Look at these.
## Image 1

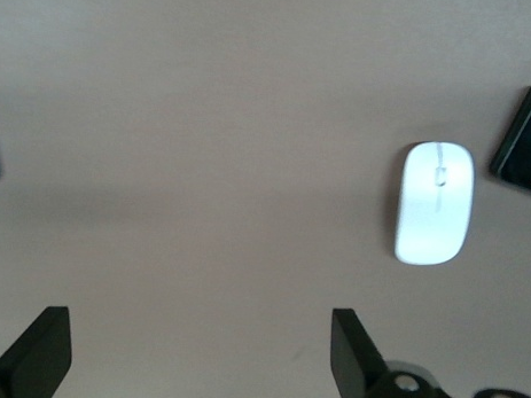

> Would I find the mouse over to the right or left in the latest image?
Right
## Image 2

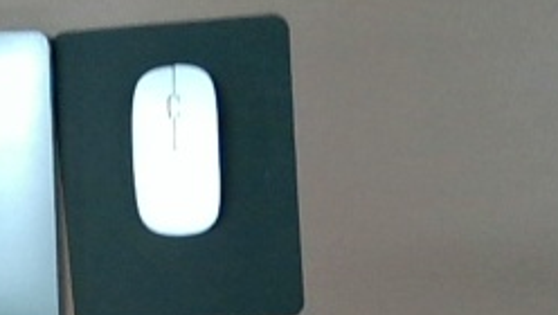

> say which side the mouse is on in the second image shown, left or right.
Left
